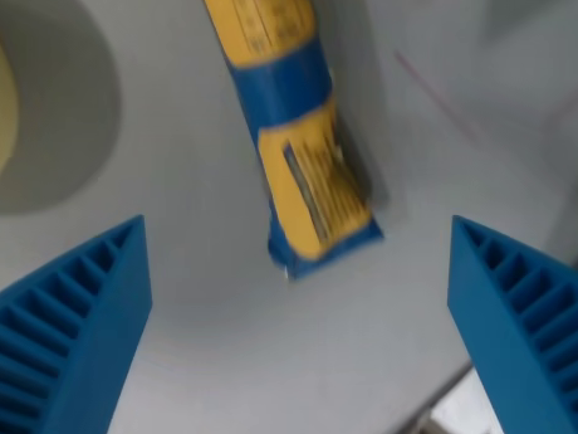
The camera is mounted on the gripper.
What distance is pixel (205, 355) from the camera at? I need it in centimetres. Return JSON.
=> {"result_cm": 31.5}
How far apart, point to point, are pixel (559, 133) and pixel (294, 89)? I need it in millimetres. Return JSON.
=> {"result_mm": 104}
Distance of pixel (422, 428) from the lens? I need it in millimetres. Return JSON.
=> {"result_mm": 325}
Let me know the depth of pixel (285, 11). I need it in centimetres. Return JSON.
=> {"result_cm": 23.1}
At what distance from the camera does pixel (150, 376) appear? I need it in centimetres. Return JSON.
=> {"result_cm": 31.9}
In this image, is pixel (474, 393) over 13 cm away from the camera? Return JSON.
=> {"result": true}
